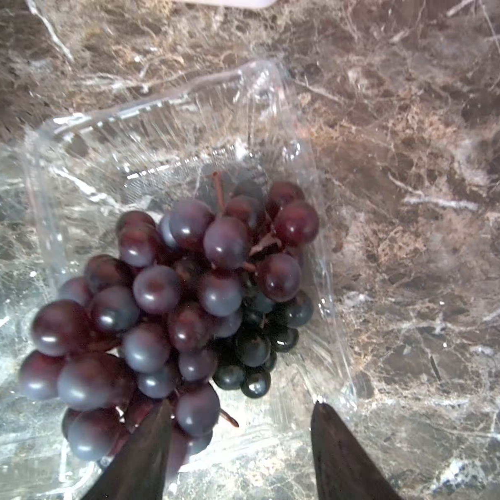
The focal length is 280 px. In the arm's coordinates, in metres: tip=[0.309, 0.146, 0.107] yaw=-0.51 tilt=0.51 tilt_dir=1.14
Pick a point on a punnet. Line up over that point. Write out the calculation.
Punnet: pixel (154, 103)
Spot straight below the gripper: (243, 363)
Gap right in the picture ≈ -0.065 m
Gap up in the picture ≈ 0.155 m
Picture right, in the arm's axes = (cos(yaw), sin(yaw)) = (cos(-0.51), sin(-0.51)) = (0.873, -0.488)
Picture up, in the arm's axes = (-sin(yaw), cos(yaw)) = (0.488, 0.873)
Move = gap right × picture right + gap up × picture up = -0.065 × (0.873, -0.488) + 0.155 × (0.488, 0.873) = (0.019, 0.167) m
New position = tip + move = (0.309, 0.146) + (0.019, 0.167) = (0.328, 0.313) m
Distance to move = √(0.019² + 0.167²) = 0.168 m
Lined up already (within 0.02 m)? 0.168 ≥ 0.02, so no
